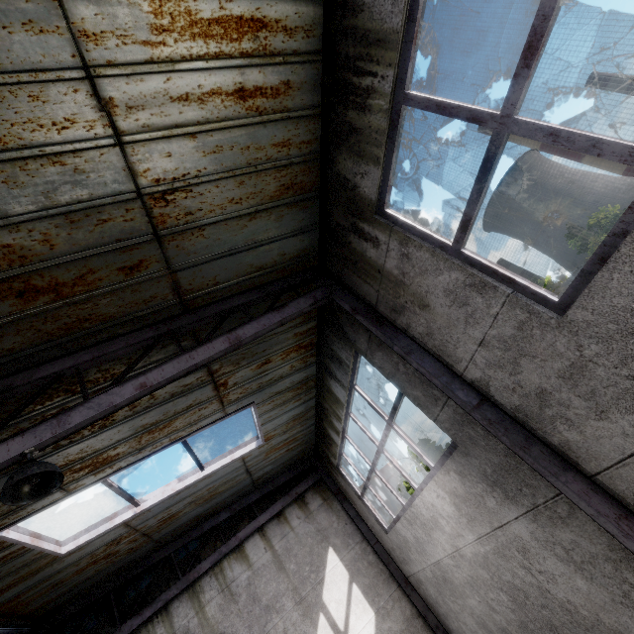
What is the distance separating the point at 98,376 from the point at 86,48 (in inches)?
141

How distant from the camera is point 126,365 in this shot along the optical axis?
4359 mm

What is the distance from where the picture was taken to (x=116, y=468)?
5.61 metres

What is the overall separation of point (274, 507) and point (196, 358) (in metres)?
7.77

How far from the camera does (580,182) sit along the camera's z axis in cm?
7919

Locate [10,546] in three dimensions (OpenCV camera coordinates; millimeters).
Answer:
(-5236, 3917, 5414)

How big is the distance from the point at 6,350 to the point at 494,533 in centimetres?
647

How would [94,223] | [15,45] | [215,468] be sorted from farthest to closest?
1. [215,468]
2. [94,223]
3. [15,45]

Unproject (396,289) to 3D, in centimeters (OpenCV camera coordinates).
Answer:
(98, -33, 388)

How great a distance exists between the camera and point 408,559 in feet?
25.2

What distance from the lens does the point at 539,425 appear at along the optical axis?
3078 millimetres

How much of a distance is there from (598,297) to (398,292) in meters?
1.92

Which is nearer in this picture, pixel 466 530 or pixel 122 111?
pixel 122 111

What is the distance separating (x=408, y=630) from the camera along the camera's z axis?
7836 millimetres

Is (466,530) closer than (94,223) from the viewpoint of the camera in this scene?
No

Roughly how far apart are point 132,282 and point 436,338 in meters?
3.60

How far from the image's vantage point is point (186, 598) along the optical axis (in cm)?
819

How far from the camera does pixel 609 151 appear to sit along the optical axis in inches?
75.5

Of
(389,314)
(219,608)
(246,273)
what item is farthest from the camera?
(219,608)

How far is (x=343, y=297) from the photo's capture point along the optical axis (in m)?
4.60

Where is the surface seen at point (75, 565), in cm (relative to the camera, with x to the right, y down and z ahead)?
(-528, 543, 693)

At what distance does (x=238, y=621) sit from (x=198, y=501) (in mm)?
3036

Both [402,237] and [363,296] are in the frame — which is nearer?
[402,237]
